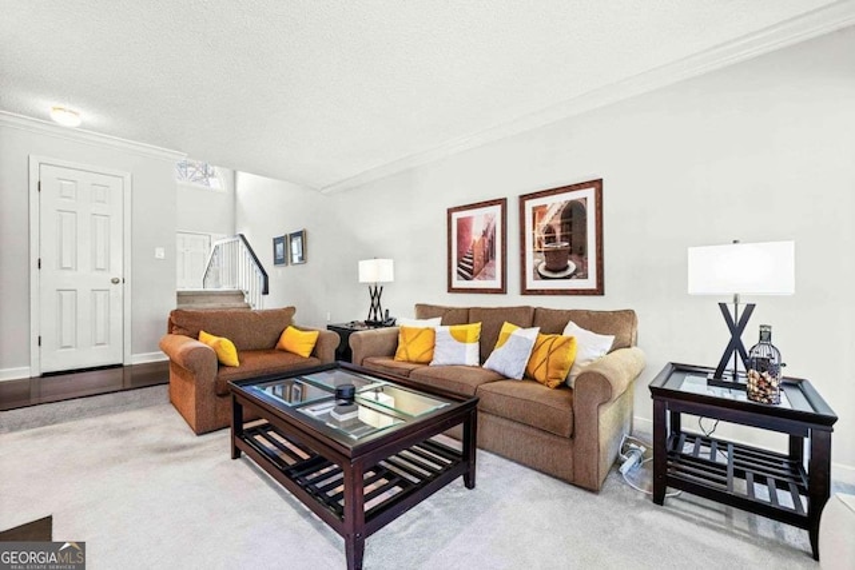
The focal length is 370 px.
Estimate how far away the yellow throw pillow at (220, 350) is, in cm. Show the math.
Edge pixels: (201, 330), (236, 367)
True size ≈ 36.0 cm
Apparent size = √((236 - 201)² + (367 - 330)²) = 51 px
Distance = focal length × true size / apparent size = 370 × 36.0 / 51 = 261.2 cm
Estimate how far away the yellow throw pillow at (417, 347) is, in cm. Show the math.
Edge pixels: (397, 345), (434, 345)
True size ≈ 30.1 cm
Apparent size = 434 - 397 = 37 px
Distance = focal length × true size / apparent size = 370 × 30.1 / 37 = 301.0 cm
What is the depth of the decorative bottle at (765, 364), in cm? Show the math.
Edge pixels: (767, 324), (762, 403)
True size ≈ 34.1 cm
Apparent size = √((767 - 762)² + (403 - 324)²) = 79 px
Distance = focal length × true size / apparent size = 370 × 34.1 / 79 = 159.7 cm
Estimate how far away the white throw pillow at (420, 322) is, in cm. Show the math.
Edge pixels: (398, 323), (441, 322)
True size ≈ 36.3 cm
Apparent size = √((441 - 398)² + (323 - 322)²) = 43 px
Distance = focal length × true size / apparent size = 370 × 36.3 / 43 = 312.3 cm
